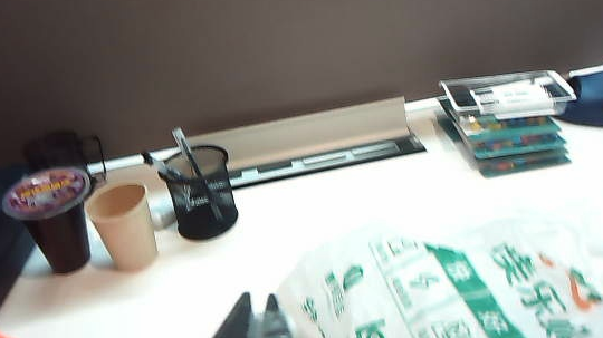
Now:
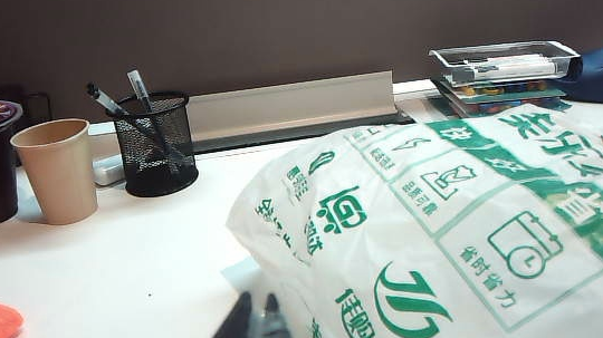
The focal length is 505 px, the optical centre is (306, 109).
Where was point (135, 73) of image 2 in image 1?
[179, 131]
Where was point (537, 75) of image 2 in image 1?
[537, 111]
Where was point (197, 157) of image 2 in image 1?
[235, 195]
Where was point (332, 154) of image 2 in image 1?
[361, 271]
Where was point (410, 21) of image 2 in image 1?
[421, 49]
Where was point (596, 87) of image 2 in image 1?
[593, 111]
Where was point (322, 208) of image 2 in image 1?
out of view
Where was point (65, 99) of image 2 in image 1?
[112, 137]
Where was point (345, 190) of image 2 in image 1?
[374, 322]
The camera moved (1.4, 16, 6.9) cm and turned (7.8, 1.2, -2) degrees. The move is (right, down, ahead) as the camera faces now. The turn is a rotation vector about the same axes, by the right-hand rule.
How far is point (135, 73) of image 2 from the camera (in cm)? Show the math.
Same point in image 1: (179, 131)
Lens distortion: small
Without the rotation = (179, 131) rotated by (-7.8, -1.2, 2) degrees = (164, 196)
Shift in y = 196 - 73 = 123 px
Pixels from centre = 196 - 109 = 87 px
Depth = (focal length * move down - pixels from centre * move ahead) / shift = (505 * 16 - 87 * 6.9) / 123 = (8080 - 600.3) / 123 = 7479.7 / 123 = 60.8 cm
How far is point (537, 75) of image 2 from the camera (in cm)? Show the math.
Same point in image 1: (537, 111)
Lens distortion: small
Without the rotation = (537, 111) rotated by (-7.8, -1.2, 2) degrees = (525, 188)
Shift in y = 188 - 75 = 113 px
Pixels from centre = 188 - 109 = 79 px
Depth = (focal length * move down - pixels from centre * move ahead) / shift = (505 * 16 - 79 * 6.9) / 113 = (8080 - 545.1) / 113 = 7534.9 / 113 = 66.7 cm
